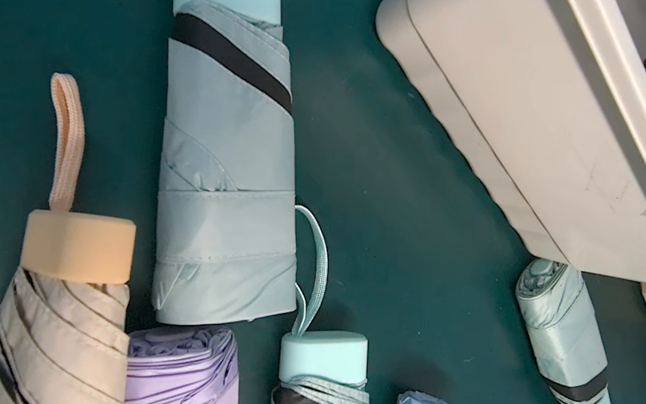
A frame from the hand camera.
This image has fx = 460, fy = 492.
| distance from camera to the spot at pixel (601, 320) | 45.0 cm |
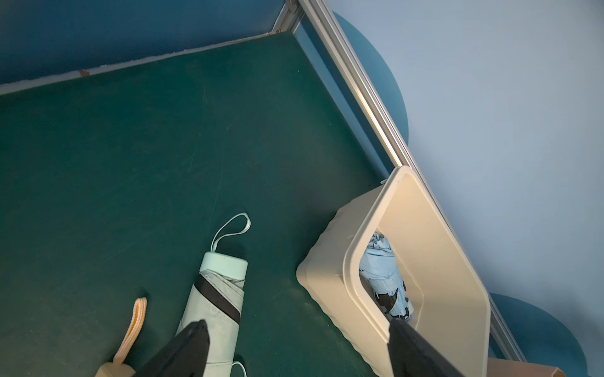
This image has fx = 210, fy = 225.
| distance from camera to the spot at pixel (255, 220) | 30.6 cm |
